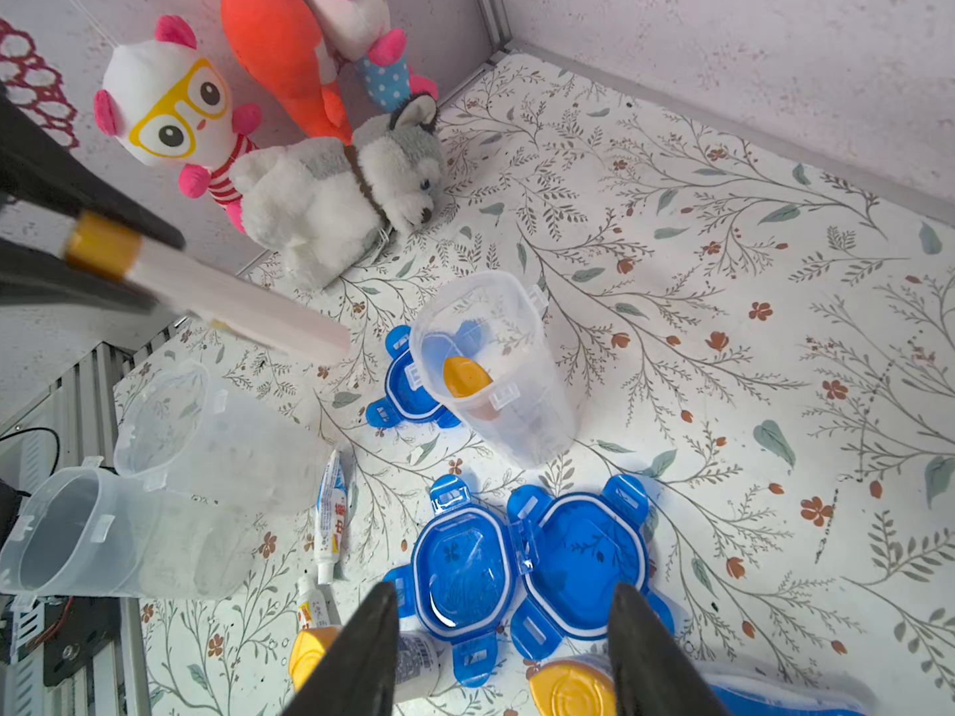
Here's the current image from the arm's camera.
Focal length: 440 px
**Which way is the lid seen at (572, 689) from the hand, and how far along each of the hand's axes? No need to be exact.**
3 centimetres right, 10 centimetres down, 4 centimetres forward

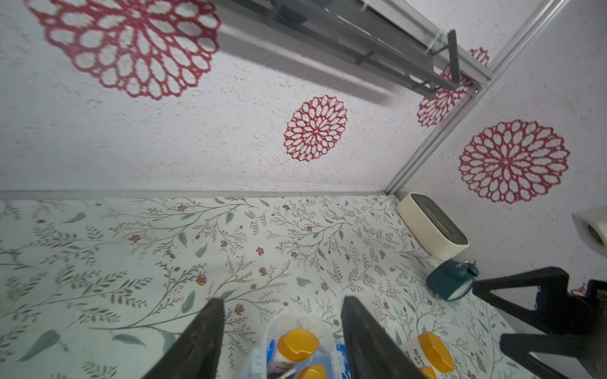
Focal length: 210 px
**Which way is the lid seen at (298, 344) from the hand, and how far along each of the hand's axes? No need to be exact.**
1 centimetre right, 15 centimetres down, 6 centimetres forward

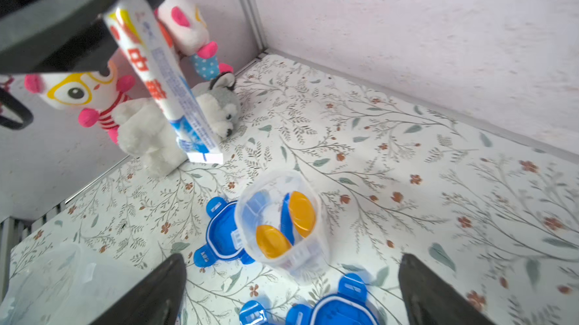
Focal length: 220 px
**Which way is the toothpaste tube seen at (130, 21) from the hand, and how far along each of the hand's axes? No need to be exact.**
7 centimetres left, 9 centimetres up, 5 centimetres forward

